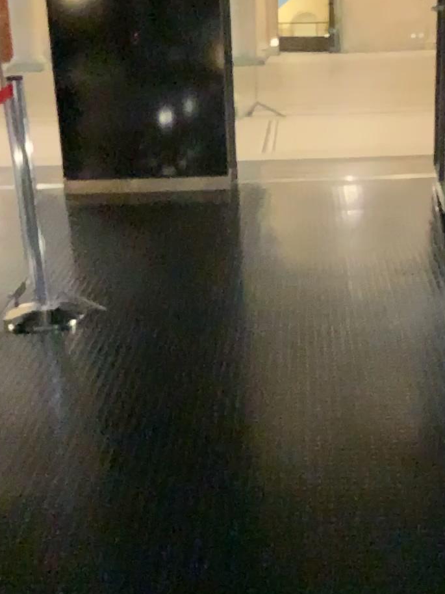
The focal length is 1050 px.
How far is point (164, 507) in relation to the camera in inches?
118

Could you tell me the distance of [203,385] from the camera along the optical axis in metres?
3.83

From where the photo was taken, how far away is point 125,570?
2695mm

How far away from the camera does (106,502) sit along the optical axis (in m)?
3.03

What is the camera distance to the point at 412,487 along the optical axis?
3.01m

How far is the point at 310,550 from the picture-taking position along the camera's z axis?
273 cm

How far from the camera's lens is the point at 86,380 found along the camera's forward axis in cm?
395

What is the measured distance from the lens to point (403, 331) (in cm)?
424
